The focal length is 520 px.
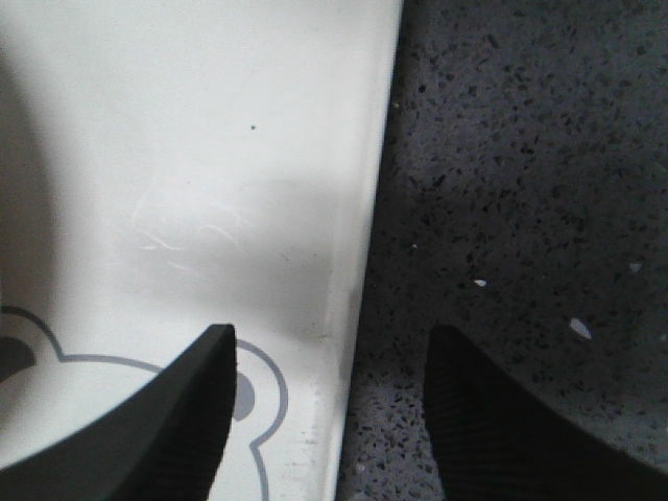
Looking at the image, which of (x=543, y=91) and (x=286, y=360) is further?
(x=286, y=360)

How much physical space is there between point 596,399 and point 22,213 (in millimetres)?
175

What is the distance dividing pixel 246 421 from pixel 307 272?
51 mm

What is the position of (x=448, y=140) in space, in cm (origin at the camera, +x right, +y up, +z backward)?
(3.0, 2.5, -13.8)

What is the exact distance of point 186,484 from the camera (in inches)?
3.29

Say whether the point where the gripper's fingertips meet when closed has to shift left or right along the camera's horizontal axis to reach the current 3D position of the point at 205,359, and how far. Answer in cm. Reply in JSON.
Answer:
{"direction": "left", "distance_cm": 2.4}

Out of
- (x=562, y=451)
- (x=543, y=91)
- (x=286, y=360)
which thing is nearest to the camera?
(x=562, y=451)

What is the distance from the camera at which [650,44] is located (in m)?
0.131

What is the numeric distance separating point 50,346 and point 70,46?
0.092m

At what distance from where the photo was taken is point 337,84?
0.141 m

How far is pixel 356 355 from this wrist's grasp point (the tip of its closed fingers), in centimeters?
3.1

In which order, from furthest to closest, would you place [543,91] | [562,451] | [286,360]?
[286,360] > [543,91] > [562,451]

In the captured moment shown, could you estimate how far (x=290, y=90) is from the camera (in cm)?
14.3

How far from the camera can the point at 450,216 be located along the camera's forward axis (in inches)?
5.57

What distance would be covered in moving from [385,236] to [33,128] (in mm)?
109

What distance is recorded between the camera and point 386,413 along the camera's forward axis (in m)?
0.152

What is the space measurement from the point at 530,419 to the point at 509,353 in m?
0.068

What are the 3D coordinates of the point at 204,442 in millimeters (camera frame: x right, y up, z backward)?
(-24, -38, -94)

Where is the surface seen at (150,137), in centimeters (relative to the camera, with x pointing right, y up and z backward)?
(-5.4, 2.8, -15.1)

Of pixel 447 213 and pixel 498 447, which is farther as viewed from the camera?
pixel 447 213

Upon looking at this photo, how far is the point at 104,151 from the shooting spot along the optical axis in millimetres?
154

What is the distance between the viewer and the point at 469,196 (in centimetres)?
14.0

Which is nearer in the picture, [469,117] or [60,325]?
[469,117]

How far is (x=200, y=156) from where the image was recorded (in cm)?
15.0

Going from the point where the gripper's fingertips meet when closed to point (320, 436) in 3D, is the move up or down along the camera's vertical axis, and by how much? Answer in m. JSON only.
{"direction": "down", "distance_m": 0.031}

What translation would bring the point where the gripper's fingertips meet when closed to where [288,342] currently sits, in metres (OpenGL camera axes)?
(-0.014, -0.002, -0.034)
